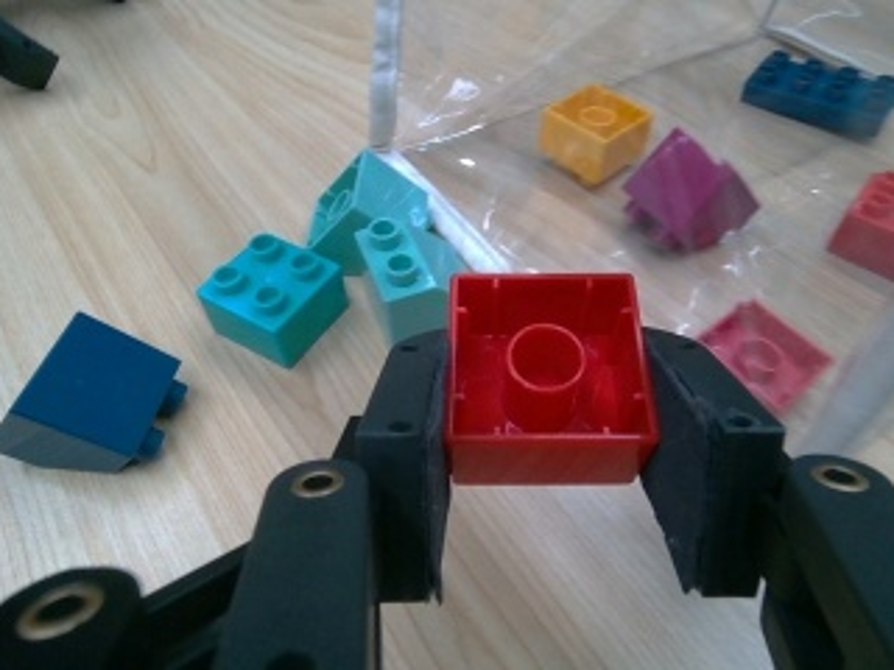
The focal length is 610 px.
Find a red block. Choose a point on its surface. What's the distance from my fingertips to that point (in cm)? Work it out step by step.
Where the fingertips would meet: at (541, 370), depth: about 11.2 cm
Red block: at (548, 400), depth: about 9.3 cm
Forward = object depth - fingertip depth = 9.3 - 11.2 = -1.9 cm
Right of the fingertips: about 0.0 cm
Down from the fingertips: about 0.3 cm
Total distance = sqrt(forward^2 + right^2 + down^2) = sqrt((-1.9)^2 + 0.0^2 + 0.3^2) = 1.9 cm
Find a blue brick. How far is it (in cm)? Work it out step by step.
Pixel: (76, 425)
Opposite edges: (63, 467), (129, 335)
Span in pixels = sqrt((129 - 63)^2 + (467 - 335)^2) = 148 px
True span: about 3.8 cm
Distance from the camera = focal length * true span / span in pixels = 610 * 3.8 / 148 = 15.7 cm
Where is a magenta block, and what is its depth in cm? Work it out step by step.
Pixel: (694, 202)
Opposite edges: (648, 159), (721, 232)
Span in pixels = sqrt((721 - 648)^2 + (232 - 159)^2) = 103 px
True span: about 3.8 cm
Distance from the camera = focal length * true span / span in pixels = 610 * 3.8 / 103 = 22.5 cm
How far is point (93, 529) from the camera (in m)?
0.156
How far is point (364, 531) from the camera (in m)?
0.060
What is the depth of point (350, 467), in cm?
7.0
